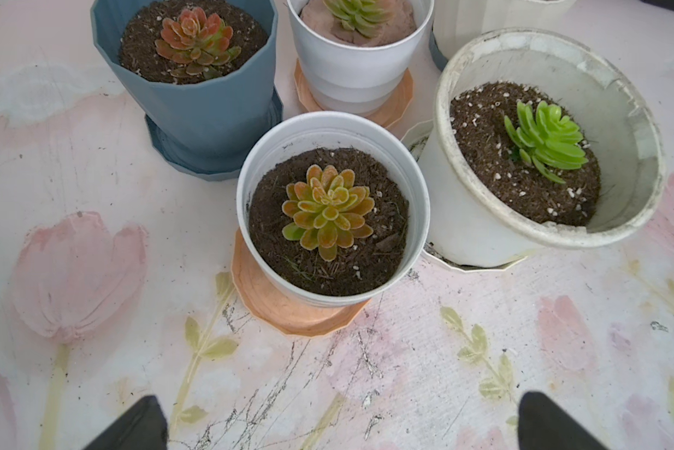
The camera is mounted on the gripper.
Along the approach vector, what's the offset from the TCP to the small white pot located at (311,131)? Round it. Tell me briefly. Estimated 21 cm.
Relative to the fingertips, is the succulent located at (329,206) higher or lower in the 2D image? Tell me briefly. In the 2D image, the succulent located at (329,206) appears higher than the fingertips.
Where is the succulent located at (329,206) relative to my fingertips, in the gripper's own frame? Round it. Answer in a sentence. Using the gripper's own axes, the move from the fingertips to the succulent located at (329,206) is 1 cm left, 2 cm down and 16 cm forward.
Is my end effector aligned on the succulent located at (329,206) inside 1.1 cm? Nope.
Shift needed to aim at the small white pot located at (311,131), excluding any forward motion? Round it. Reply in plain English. 2 cm left and 1 cm up in the end effector's frame.
